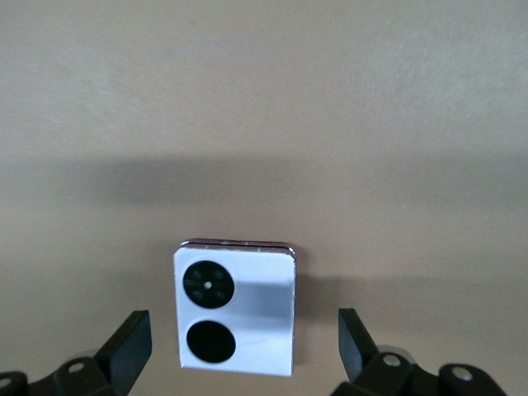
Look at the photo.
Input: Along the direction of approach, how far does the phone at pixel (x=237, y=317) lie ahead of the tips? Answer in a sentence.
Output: Projected onto the approach axis, the distance from the fingertips to the phone at pixel (x=237, y=317) comes to 22 millimetres.
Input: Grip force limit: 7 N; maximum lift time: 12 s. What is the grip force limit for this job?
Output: The grip force limit is 7 N.
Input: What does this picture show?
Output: A shiny, pale rectangular device with two round black circles on it sits on a plain beige surface between two black gripper fingers.
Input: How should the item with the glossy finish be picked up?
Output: Gently, by its edges, without squeezing hard.
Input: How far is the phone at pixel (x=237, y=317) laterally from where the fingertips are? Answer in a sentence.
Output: I need to move sideways to line up with the phone at pixel (x=237, y=317), and the move is 6 millimetres left.
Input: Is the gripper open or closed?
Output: The gripper is open.
